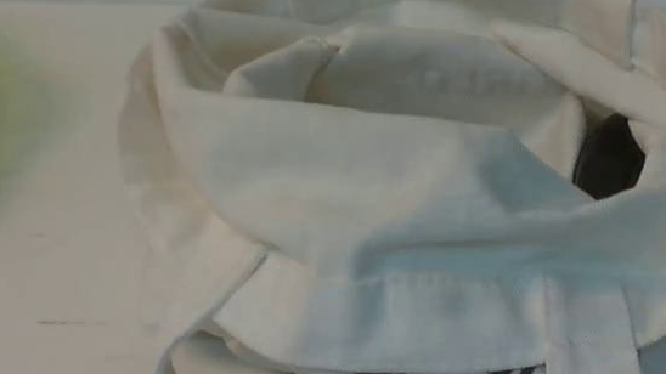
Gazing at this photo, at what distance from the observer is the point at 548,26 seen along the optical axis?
396 mm

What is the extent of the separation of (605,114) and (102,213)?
0.188m

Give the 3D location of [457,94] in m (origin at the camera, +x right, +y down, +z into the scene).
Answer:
(0.045, -0.034, 0.395)

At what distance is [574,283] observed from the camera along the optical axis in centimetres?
28.9

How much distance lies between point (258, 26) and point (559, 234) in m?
0.150

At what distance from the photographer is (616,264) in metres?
0.291

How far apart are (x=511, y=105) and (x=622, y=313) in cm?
12.9

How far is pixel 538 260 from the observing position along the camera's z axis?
0.286 meters

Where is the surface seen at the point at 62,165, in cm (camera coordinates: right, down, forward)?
(-10.5, -0.8, 45.2)

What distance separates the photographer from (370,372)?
0.287 m

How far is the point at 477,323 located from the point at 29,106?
0.276 metres

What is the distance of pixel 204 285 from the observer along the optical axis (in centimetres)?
30.3

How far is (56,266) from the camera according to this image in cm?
39.8

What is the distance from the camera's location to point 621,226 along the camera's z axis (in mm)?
285

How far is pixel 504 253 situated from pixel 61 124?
25.4 centimetres

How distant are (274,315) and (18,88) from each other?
261mm

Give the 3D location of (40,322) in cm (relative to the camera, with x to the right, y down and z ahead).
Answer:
(-9.4, 4.4, 37.4)

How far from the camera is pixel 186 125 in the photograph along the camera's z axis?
0.304 m
